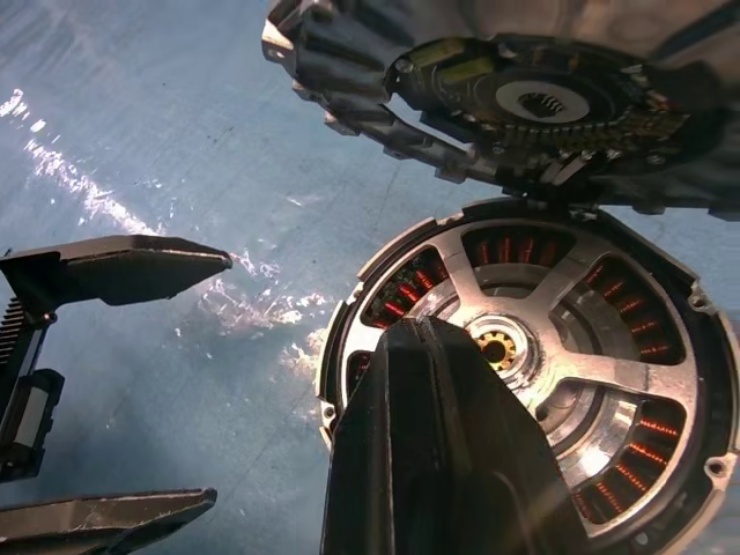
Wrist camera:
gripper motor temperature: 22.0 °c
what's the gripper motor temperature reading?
22.0 °c
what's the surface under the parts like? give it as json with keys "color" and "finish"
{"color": "blue", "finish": "shiny, with scuffs and glare"}
Which is the closer of the two, the motor housing @ (545, 380) or the point @ (520, 93)?
point @ (520, 93)
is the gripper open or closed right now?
it looks open
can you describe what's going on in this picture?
a round motor-like part with silver spokes and copper windings lies on a shiny blue surface, partly hidden by a dark gripper finger. another dark, round metal part with some circuitry inside is at the top right, and more black gripper parts show on the left.
